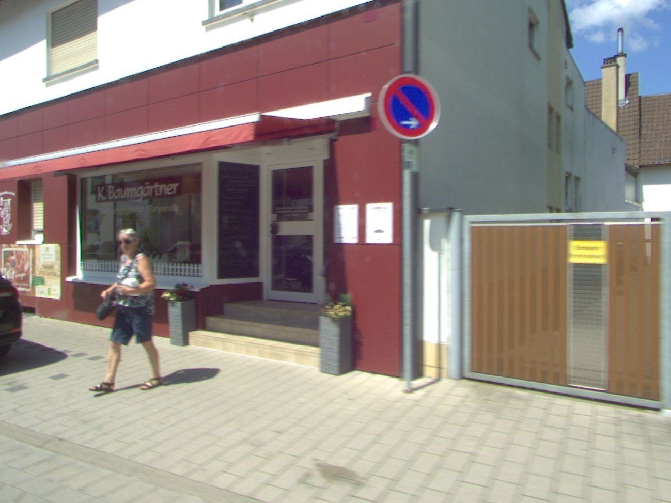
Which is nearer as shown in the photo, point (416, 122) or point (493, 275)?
point (416, 122)

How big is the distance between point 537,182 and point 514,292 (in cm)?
646

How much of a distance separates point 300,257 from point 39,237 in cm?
584

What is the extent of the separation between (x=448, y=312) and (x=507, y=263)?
0.78 meters

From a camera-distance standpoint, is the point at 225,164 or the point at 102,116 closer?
the point at 225,164

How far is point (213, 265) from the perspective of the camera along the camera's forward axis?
24.3 ft

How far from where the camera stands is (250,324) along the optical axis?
680 centimetres

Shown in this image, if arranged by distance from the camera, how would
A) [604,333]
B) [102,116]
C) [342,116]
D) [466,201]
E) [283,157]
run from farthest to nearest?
[102,116]
[283,157]
[466,201]
[342,116]
[604,333]

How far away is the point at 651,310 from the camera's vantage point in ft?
14.8

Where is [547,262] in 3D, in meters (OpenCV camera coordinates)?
(2.01, 0.09, 4.90)

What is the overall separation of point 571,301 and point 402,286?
159cm

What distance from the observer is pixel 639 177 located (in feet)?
77.0

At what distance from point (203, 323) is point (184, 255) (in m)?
1.23

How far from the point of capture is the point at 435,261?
5.47 m

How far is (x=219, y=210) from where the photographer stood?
7466 mm

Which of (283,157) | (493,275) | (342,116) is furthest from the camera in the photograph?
(283,157)

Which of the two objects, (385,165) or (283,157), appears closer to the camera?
(385,165)

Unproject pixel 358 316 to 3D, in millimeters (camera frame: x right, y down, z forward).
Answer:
(253, 711, 5769)

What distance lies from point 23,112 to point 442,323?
30.9ft

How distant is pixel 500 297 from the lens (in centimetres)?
523

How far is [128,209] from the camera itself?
9786 mm

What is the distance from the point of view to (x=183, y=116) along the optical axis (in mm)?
7363

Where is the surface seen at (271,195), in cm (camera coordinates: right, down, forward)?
(-100, -84, 782)
